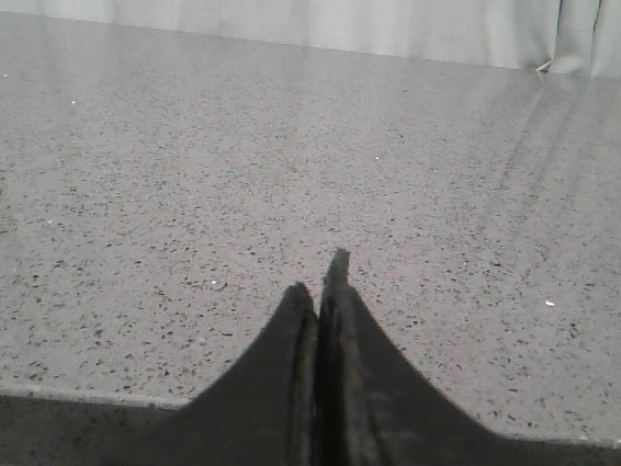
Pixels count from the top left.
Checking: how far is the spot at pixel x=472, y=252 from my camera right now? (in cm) The spot at pixel x=472, y=252 sits about 29.3 centimetres away.
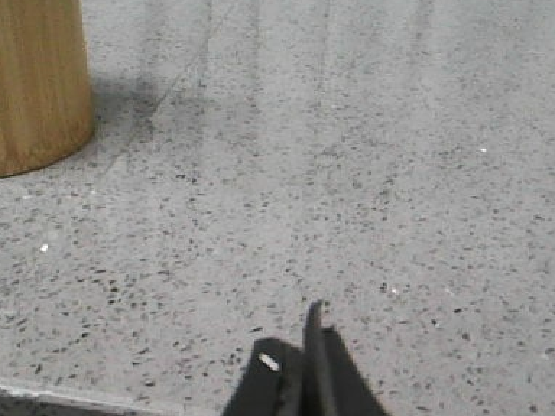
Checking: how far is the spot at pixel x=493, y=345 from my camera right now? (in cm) The spot at pixel x=493, y=345 sits about 20.7 centimetres away.
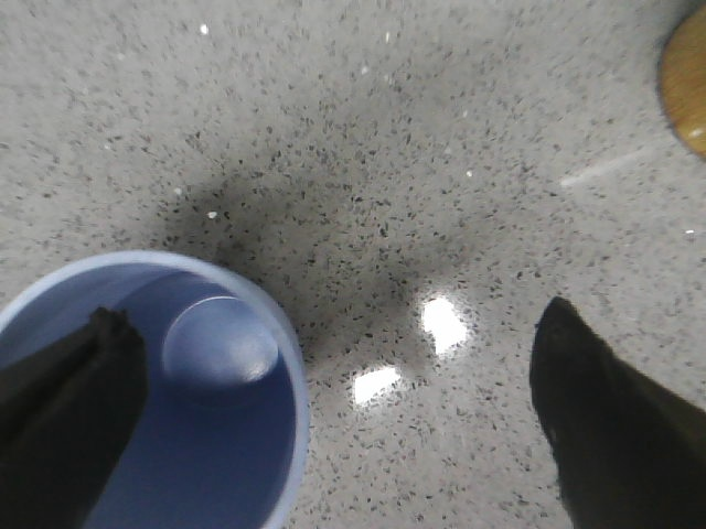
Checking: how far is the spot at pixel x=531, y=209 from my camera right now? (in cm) The spot at pixel x=531, y=209 sits about 23.6 centimetres away.
